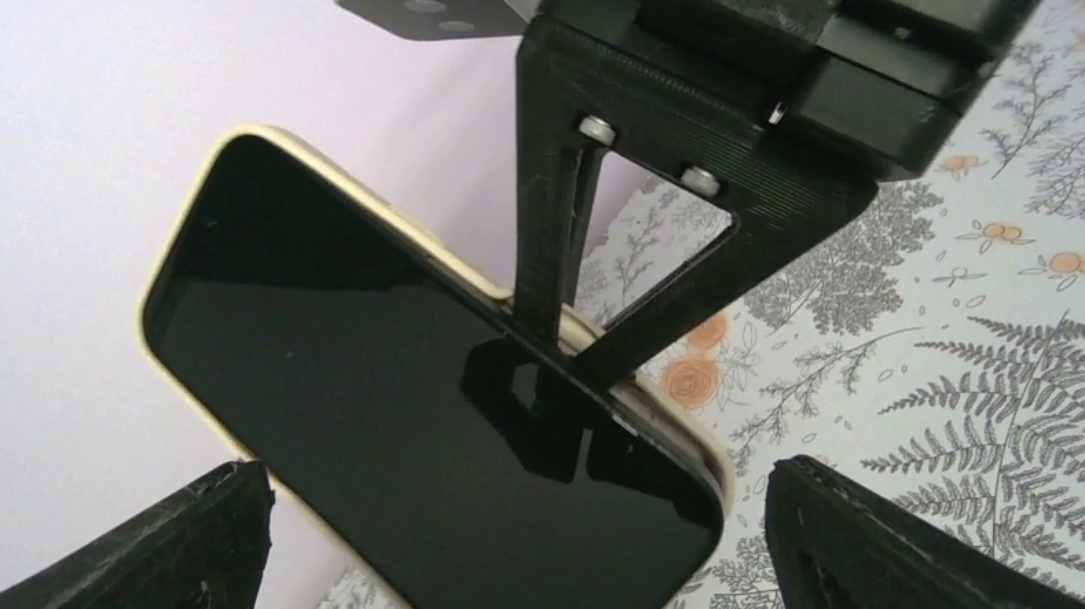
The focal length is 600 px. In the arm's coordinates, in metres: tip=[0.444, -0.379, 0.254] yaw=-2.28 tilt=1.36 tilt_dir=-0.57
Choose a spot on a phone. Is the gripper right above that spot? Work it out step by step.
Phone: pixel (374, 418)
Spot straight below the gripper: below the picture
Gap right in the picture ~ -0.045 m
Gap up in the picture ~ 0.038 m
Picture right, in the arm's axes = (cos(yaw), sin(yaw)) = (cos(-2.28), sin(-2.28)) = (-0.651, -0.759)
Picture up, in the arm's axes = (-sin(yaw), cos(yaw)) = (0.759, -0.651)
Move = gap right * picture right + gap up * picture up = -0.045 * (-0.651, -0.759) + 0.038 * (0.759, -0.651) = (0.058, 0.009) m
Goal = tip + move = (0.444, -0.379) + (0.058, 0.009) = (0.502, -0.370) m
Length of the move = sqrt(0.058**2 + 0.009**2) = 0.059 m
Lined up (within 0.02 m)? 0.059 >= 0.02, so no
